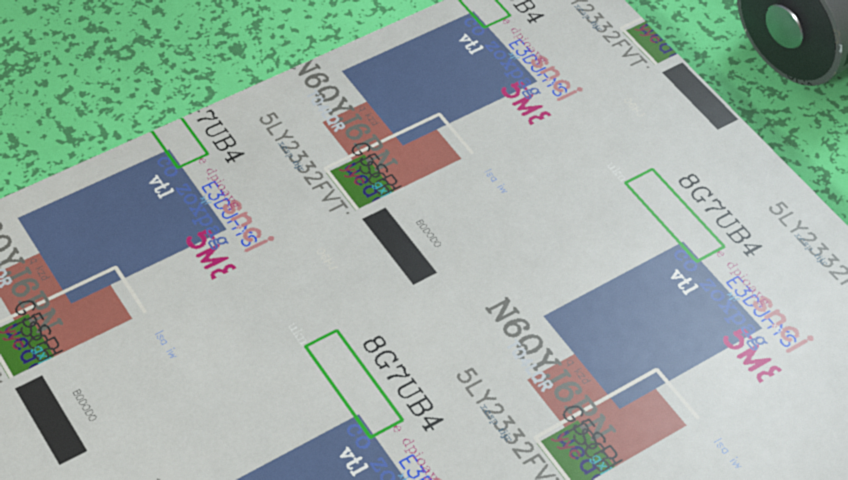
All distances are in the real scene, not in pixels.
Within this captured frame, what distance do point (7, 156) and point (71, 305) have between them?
57mm

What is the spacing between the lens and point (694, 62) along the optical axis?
0.423 meters

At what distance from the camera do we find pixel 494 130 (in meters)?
0.394

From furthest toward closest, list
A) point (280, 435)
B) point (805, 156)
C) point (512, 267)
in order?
point (805, 156) → point (512, 267) → point (280, 435)

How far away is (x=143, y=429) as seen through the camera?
1.131ft

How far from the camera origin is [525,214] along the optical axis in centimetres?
37.9

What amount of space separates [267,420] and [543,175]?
87 millimetres

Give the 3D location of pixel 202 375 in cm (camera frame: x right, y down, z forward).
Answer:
(-4.5, 2.8, 35.3)

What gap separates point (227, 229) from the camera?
376mm

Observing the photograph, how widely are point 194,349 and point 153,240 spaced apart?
1.19 inches

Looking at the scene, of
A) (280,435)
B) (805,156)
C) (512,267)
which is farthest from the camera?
(805,156)

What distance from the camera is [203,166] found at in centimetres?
38.6

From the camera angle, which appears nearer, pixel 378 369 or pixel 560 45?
pixel 378 369

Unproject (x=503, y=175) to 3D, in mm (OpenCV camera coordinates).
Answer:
(18, -14, 386)

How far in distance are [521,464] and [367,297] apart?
0.051m

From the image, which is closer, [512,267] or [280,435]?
[280,435]

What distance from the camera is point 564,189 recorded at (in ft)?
1.258

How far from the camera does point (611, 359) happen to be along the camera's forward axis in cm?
35.6

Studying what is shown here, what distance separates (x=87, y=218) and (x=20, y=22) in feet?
0.251

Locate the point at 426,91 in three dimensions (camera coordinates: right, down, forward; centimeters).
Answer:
(0.1, -3.4, 40.1)

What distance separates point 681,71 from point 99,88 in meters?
0.139

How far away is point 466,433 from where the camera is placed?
0.345 meters

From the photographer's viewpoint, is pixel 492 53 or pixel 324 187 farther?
pixel 492 53
